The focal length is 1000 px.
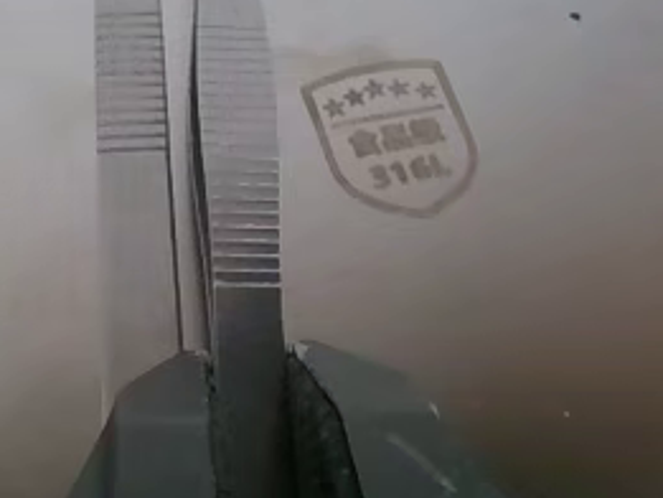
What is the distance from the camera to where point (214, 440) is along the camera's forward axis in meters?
0.081

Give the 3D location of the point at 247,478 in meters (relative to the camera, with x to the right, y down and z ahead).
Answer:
(-0.008, 0.022, 0.095)

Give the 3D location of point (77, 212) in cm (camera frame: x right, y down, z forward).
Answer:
(-3.0, -0.4, 11.5)

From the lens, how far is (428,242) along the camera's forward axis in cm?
12.0

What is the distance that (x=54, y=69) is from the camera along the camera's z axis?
124mm

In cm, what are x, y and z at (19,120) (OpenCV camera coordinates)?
(-3.8, -1.6, 12.0)

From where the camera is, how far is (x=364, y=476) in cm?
7.5

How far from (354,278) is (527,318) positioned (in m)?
0.020

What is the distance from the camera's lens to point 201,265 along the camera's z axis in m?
0.113

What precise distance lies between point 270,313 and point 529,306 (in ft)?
0.098

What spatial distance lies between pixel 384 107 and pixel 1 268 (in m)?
0.052

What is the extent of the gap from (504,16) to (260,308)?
57mm

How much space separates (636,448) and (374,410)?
44mm

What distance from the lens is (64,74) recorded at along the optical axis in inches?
4.87

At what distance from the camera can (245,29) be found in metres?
0.130

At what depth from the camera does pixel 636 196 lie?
0.420ft

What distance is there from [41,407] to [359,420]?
0.134 feet

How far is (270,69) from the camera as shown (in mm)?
128
